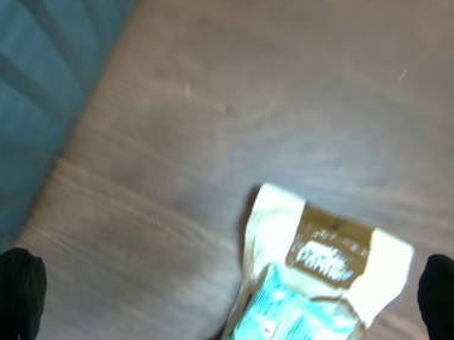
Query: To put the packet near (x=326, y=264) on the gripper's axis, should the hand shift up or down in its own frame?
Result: Down
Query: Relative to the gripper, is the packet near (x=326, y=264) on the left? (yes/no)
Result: No
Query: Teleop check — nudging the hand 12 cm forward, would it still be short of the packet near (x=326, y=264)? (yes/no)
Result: Yes
